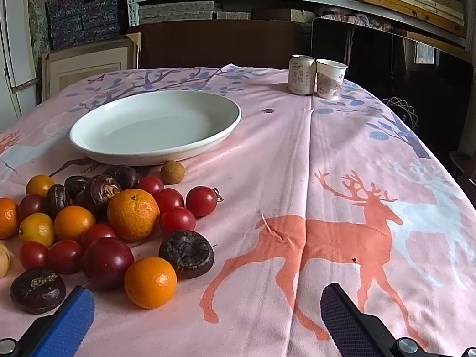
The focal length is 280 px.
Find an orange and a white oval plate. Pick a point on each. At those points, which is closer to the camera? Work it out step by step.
Orange: at (150, 280), depth ≈ 17.9 cm
White oval plate: at (147, 128), depth ≈ 43.1 cm
Depths: 17.9 < 43.1
Answer: orange
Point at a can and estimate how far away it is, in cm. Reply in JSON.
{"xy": [302, 66], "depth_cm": 54.4}
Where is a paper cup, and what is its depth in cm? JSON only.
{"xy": [330, 72], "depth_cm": 52.3}
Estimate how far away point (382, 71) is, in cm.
104.4
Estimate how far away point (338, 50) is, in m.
1.049
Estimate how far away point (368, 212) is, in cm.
26.7
